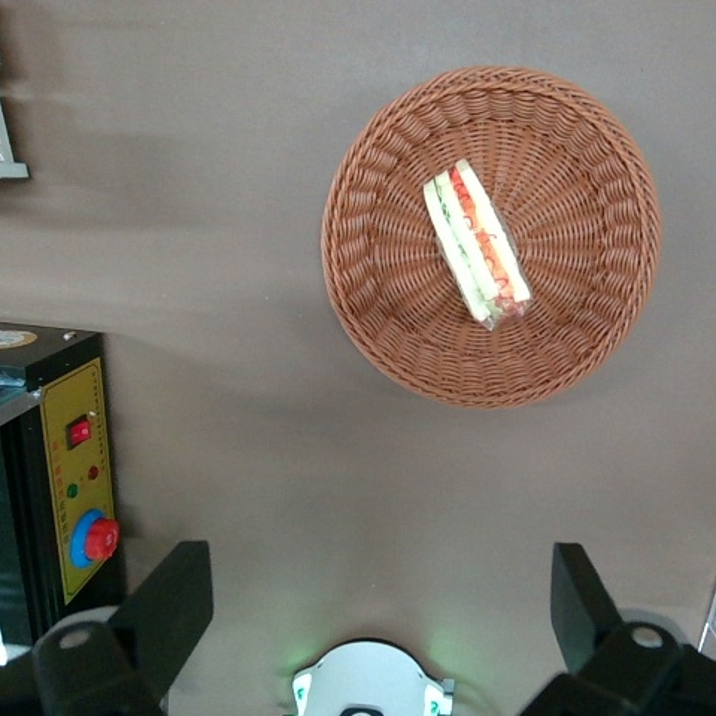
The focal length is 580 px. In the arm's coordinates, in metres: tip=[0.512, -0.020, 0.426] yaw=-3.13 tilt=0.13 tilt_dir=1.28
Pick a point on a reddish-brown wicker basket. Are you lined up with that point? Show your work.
Reddish-brown wicker basket: pixel (560, 167)
Spot straight below the gripper: (429, 298)
Gap right in the image ≈ 0.119 m
Gap up in the image ≈ 0.119 m
Image right, in the arm's axes = (cos(yaw), sin(yaw)) = (cos(-3.13), sin(-3.13)) = (-1.000, -0.012)
Image up, in the arm's axes = (-sin(yaw), cos(yaw)) = (0.012, -1.000)
Move = gap right · image right + gap up · image up = 0.119 · (-1.000, -0.012) + 0.119 · (0.012, -1.000) = (-0.118, -0.120) m
New position = tip + move = (0.512, -0.020) + (-0.118, -0.120) = (0.394, -0.140) m
Distance to move = √((-0.118)² + (-0.120)²) = 0.168 m
Lined up (within 0.02 m)? 0.168 ≥ 0.02, so no
